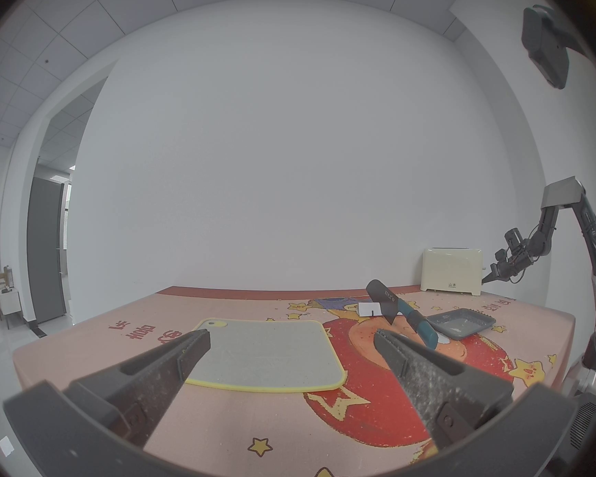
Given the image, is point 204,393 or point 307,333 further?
point 307,333

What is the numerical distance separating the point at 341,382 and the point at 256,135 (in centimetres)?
74.2

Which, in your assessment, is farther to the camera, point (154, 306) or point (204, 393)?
point (154, 306)

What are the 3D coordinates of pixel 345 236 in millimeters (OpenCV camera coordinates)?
(172, -7, 647)

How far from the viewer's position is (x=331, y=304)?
1.602 feet

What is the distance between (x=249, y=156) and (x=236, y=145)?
7.1cm

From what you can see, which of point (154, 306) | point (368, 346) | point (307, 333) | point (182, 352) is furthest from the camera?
point (154, 306)

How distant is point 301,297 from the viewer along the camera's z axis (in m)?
0.551

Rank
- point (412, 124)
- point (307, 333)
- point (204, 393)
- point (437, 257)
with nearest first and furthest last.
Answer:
point (204, 393) → point (307, 333) → point (437, 257) → point (412, 124)

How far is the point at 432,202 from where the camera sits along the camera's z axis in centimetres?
67.7

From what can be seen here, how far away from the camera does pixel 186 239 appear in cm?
59.8

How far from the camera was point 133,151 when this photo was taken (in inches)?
22.40

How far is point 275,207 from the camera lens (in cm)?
62.8

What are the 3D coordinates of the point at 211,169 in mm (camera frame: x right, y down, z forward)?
(-321, -261, 602)

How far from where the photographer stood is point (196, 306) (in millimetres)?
426

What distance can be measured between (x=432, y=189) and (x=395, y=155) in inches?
8.87

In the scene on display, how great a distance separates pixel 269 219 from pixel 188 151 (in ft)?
1.420

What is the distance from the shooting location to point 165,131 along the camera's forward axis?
1.903 ft

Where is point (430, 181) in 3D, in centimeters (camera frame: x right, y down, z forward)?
(58.5, -25.3, 67.7)

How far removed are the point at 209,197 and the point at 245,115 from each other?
356 mm

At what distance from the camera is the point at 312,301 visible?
0.519m

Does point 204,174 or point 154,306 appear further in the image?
point 204,174

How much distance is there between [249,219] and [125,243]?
57.6 centimetres
